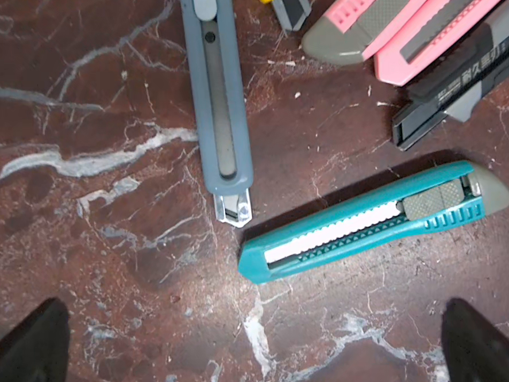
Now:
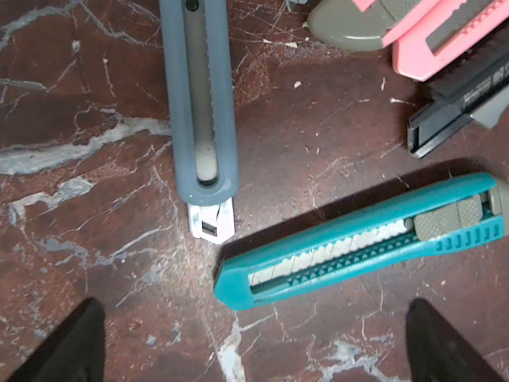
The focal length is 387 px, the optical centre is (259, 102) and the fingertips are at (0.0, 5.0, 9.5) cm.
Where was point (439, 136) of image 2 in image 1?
[420, 131]
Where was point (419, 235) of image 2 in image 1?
[409, 216]
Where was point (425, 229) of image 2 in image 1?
[413, 211]
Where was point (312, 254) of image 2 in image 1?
[317, 234]
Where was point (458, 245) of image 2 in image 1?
[445, 225]
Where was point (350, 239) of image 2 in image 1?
[349, 220]
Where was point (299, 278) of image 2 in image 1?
[308, 256]
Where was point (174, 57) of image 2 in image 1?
[198, 79]
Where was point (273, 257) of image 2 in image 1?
[284, 237]
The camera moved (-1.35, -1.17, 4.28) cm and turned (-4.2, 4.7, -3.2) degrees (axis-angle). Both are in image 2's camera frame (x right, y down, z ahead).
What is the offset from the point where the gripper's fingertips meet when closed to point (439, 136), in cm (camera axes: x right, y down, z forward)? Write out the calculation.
Same point in image 1: (420, 131)
Lens distortion: small
With the camera's turn undone = (420, 131) rotated by (4.2, -4.7, 3.2) degrees = (382, 110)
Disparity in x = 382 - 439 = -57 px
Pixels from centre = 382 - 259 = 123 px
Depth = (focal length · move right - pixels from centre · move ahead) / disparity = (387 · (-1.35) - 123 · 4.28) / (-57) = (-522.45 - 526.44) / (-57) = -1048.89 / (-57) = 18.4 cm
Right of the camera = (x - centre x) · depth / focal length = (439 - 259) · 18.4 / 387 = 8.6 cm
Down from the camera = (y - centre y) · depth / focal length = (136 - 102) · 18.4 / 387 = 1.6 cm
Offset = (right, down, depth) - fingertips = (8.6, 1.6, 18.4) - (0.0, 5.0, 9.5) = (8.6, -3.4, 8.9) cm
Between the fingers? no
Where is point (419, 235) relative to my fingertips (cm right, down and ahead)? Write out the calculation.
Same point in image 1: (409, 216)
Lens distortion: small
With the camera's turn undone = (409, 216) rotated by (4.2, -4.7, 3.2) degrees = (366, 190)
Disparity in x = 366 - 419 = -53 px
Pixels from centre = 366 - 259 = 107 px
Depth = (focal length · move right - pixels from centre · move ahead) / disparity = (387 · (-1.35) - 107 · 4.28) / (-53) = (-522.45 - 457.96) / (-53) = -980.41 / (-53) = 18.5 cm
Right of the camera ≈ 7.7 cm
Down from the camera ≈ 6.0 cm
Offset = (right, down, depth) - fingertips = (7.7, 6.0, 18.5) - (0.0, 5.0, 9.5) = (7.7, 1.0, 9.0) cm
Between the fingers? no
